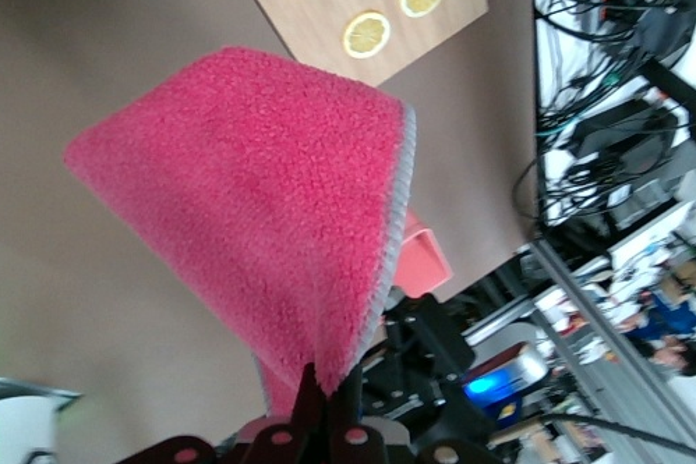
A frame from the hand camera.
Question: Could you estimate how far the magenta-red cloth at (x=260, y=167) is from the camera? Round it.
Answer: The camera is 19 centimeters from the magenta-red cloth at (x=260, y=167).

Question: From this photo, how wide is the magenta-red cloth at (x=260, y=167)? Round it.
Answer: It's about 10 centimeters across.

